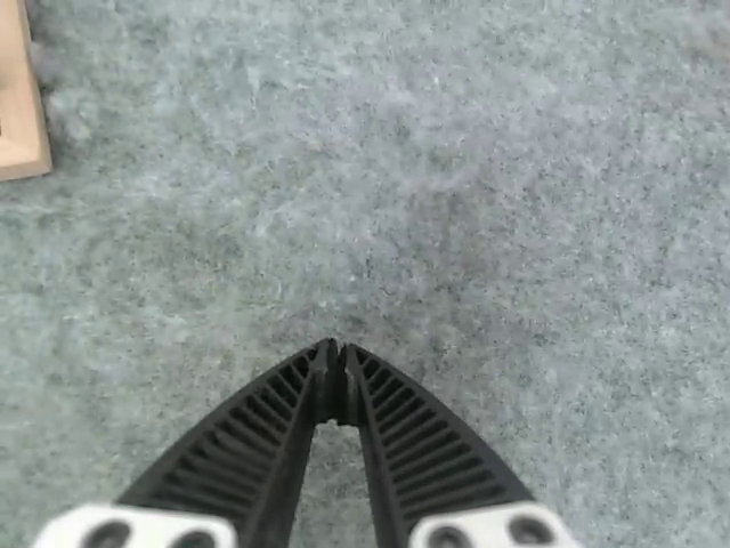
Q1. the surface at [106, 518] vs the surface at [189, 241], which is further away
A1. The surface at [189, 241] is farther.

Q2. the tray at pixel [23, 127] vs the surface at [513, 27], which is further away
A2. The surface at [513, 27] is farther.

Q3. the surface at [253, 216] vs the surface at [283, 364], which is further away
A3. The surface at [253, 216] is farther.

